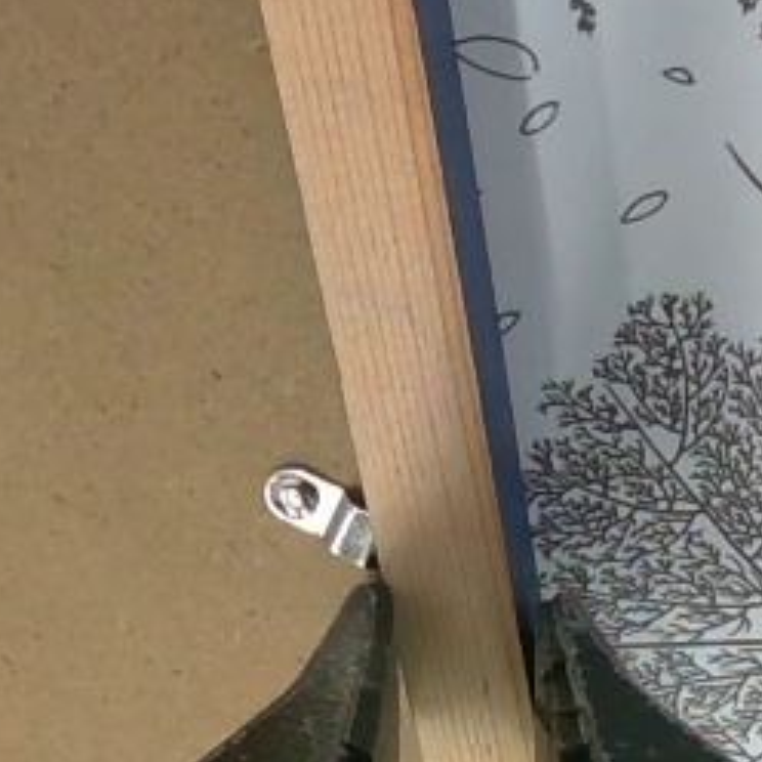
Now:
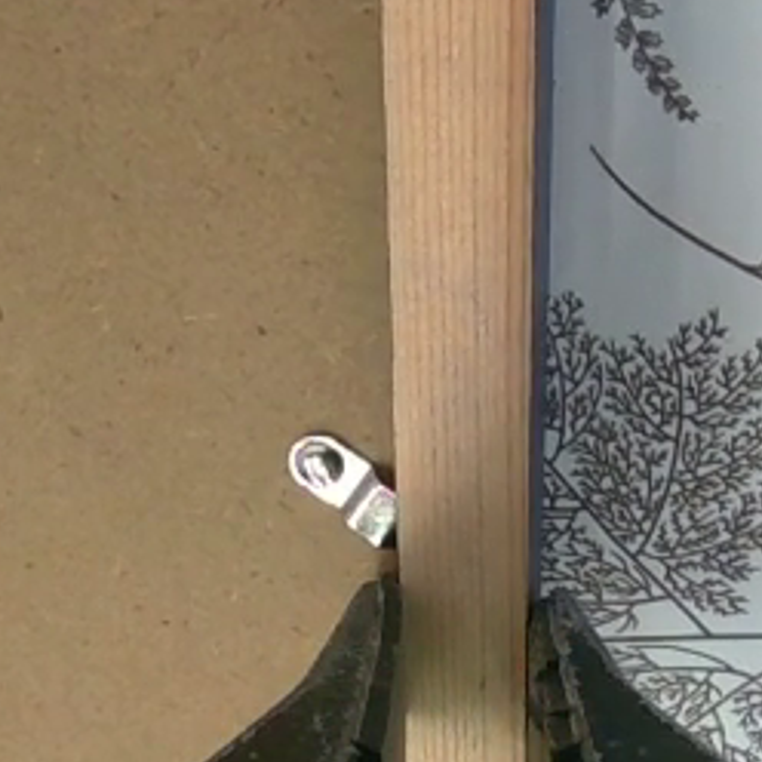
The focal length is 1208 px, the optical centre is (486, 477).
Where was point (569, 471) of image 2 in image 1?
[690, 474]
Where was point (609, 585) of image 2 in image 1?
[724, 588]
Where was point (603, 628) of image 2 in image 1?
[715, 631]
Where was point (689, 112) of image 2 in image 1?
out of view
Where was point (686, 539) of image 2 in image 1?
out of view
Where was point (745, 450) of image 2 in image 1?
out of view
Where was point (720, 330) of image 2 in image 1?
out of view
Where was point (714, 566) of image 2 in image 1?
out of view
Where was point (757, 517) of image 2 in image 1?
out of view
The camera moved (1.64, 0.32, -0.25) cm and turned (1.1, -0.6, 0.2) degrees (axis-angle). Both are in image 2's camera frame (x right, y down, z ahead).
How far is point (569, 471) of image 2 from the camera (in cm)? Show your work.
In image 1: (690, 474)
Lens distortion: small
Without the rotation = (690, 474) rotated by (-1.1, 0.6, -0.2) degrees = (703, 496)
Parallax in x = 703 − 569 = 134 px
Pixels from centre = 703 − 486 = 217 px
Depth = (focal length × move right − pixels from centre × move ahead) ÷ parallax = (1208 × 1.64 − 217 × (-0.25)) ÷ 134 = (1981.12 − (-54.25)) ÷ 134 = 2035.37 ÷ 134 = 15.2 cm
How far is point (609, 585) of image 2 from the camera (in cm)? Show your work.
In image 1: (724, 588)
Lens distortion: small
Without the rotation = (724, 588) rotated by (-1.1, 0.6, -0.2) degrees = (738, 611)
Parallax in x = 738 − 609 = 129 px
Pixels from centre = 738 − 486 = 252 px
Depth = (focal length × move right − pixels from centre × move ahead) ÷ parallax = (1208 × 1.64 − 252 × (-0.25)) ÷ 129 = (1981.12 − (-63)) ÷ 129 = 2044.12 ÷ 129 = 15.8 cm
